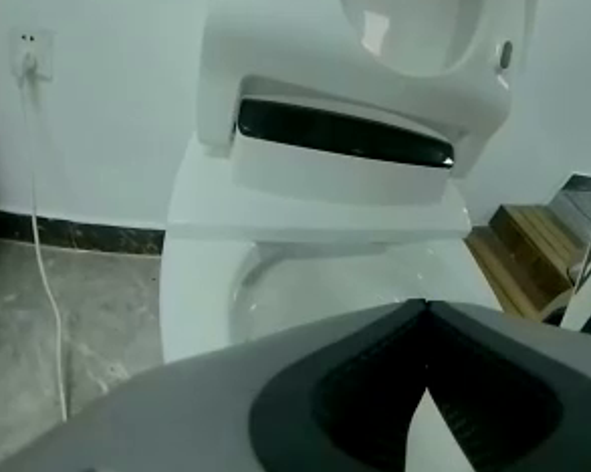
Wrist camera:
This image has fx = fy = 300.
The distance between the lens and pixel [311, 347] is 8.3 cm.
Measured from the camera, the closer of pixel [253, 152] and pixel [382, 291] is pixel [253, 152].
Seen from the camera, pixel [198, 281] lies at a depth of 32.1 cm.
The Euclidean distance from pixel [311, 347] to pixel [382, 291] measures 43.9 cm.
